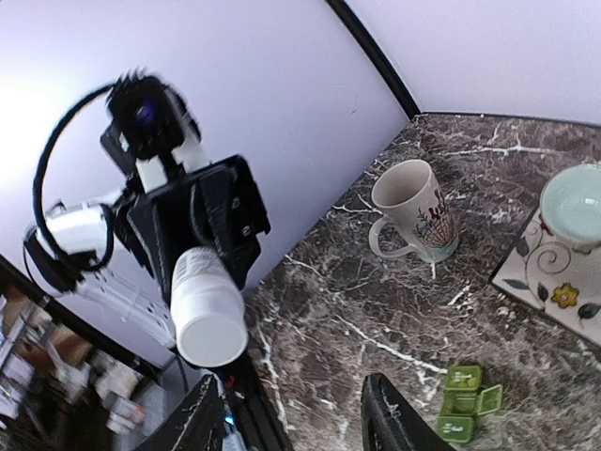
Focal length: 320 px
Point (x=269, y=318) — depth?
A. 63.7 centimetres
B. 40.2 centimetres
A

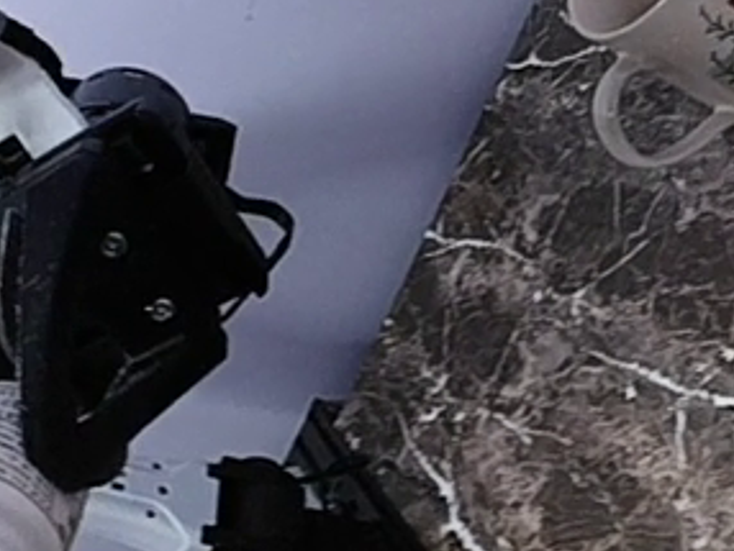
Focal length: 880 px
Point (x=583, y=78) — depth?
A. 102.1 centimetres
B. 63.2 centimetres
B

